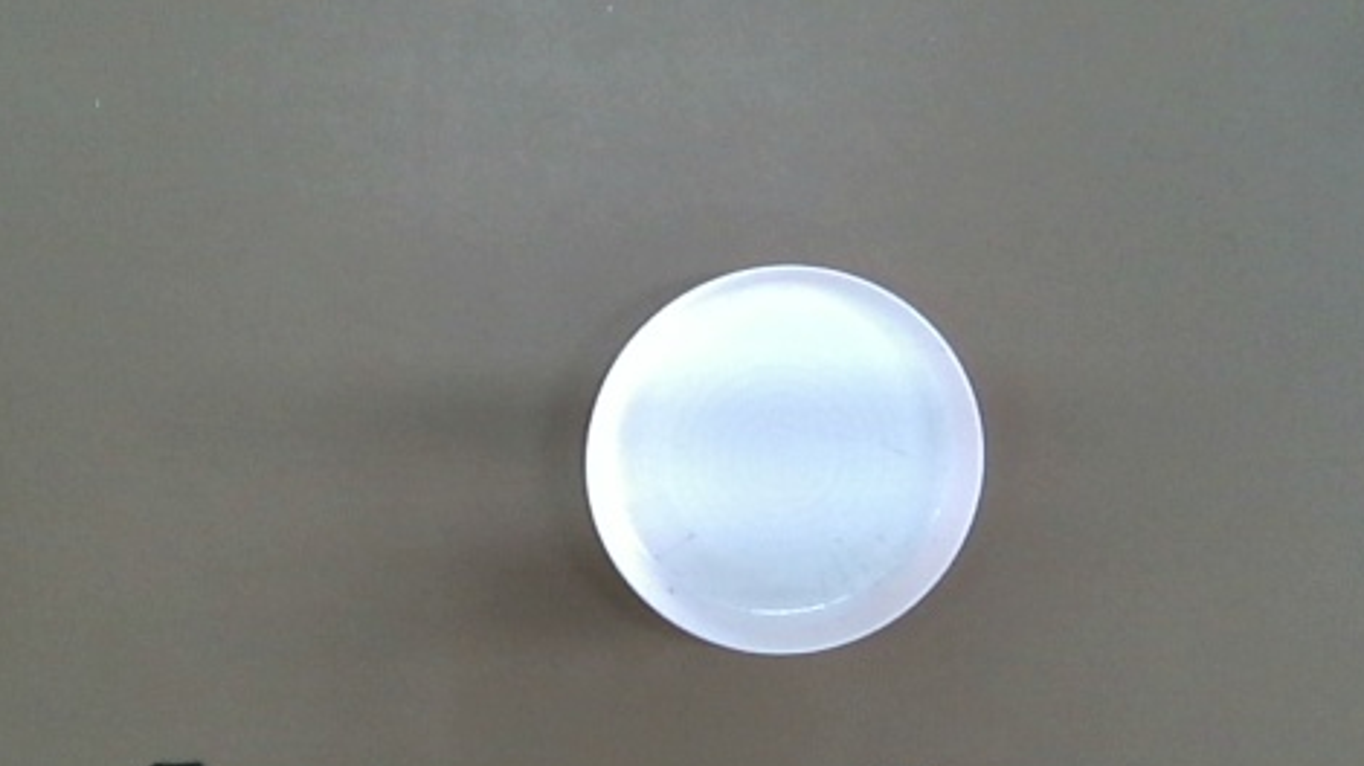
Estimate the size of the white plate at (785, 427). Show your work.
Actual span ≈ 18.4 cm
Edges: (587, 459), (982, 459)
Span in pixels = 982 - 587 = 395 px
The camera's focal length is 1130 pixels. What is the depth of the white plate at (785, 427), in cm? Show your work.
Distance from the camera = focal length · actual span / span in pixels = 1130 · 18.4 / 395 = 52.6 cm
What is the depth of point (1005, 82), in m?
0.516
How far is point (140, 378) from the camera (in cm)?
53.9
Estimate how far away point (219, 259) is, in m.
0.530
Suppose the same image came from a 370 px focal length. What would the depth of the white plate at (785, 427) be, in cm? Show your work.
Distance from the camera = focal length · actual span / span in pixels = 370 · 18.4 / 395 = 17.2 cm
